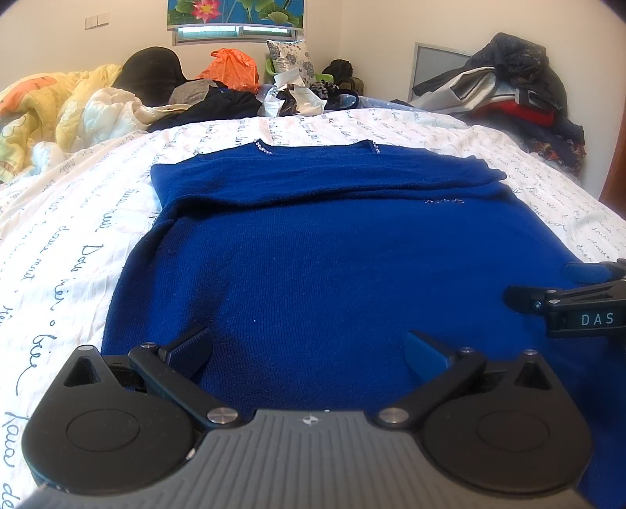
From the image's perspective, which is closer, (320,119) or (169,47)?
(320,119)

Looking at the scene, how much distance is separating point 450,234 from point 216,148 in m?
0.36

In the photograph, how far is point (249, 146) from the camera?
0.39 m

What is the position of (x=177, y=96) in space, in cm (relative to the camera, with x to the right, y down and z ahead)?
(-42.7, -54.0, 76.8)

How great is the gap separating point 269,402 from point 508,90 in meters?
1.88

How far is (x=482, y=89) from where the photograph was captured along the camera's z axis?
4.038ft

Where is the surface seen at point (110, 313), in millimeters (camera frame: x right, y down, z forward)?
(-114, 29, 138)

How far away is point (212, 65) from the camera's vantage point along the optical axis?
1190 millimetres

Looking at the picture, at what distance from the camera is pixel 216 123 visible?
57.0 centimetres

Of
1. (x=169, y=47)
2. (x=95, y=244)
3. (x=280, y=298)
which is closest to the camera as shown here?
(x=280, y=298)

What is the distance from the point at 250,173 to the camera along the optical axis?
0.975 ft

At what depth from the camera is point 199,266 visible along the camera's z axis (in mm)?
183

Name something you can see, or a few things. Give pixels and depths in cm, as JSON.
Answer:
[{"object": "blue sweater", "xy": [313, 255], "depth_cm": 20.0}]

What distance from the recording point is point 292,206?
25.2cm

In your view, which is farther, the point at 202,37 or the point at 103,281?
the point at 202,37

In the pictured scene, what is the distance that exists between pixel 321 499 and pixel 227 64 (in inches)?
64.83

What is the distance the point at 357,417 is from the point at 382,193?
24.9 centimetres

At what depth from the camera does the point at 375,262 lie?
19.8 cm
